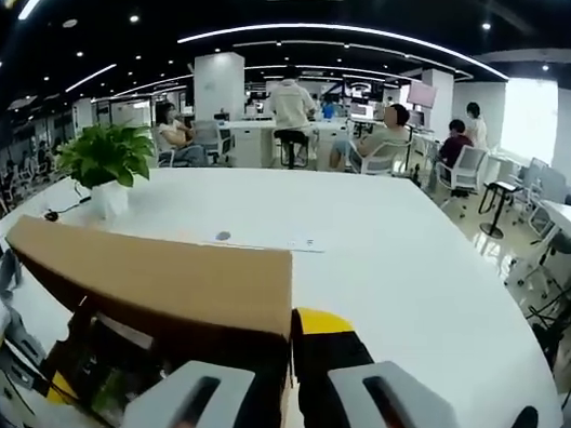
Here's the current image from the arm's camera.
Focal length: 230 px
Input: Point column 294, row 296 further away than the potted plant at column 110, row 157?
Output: no
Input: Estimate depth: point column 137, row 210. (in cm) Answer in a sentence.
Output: In camera coordinates, point column 137, row 210 has a depth of 66.8 centimetres.
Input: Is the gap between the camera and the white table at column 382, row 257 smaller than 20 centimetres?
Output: no
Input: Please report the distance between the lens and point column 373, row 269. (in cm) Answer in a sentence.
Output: Point column 373, row 269 lies at roughly 44.3 centimetres from the camera.
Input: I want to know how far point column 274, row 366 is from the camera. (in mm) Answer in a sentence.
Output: Measured from the camera, point column 274, row 366 is 69 millimetres away.
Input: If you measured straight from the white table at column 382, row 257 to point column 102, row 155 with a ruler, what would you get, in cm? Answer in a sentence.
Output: Between the white table at column 382, row 257 and point column 102, row 155, the distance is 82.0 centimetres.
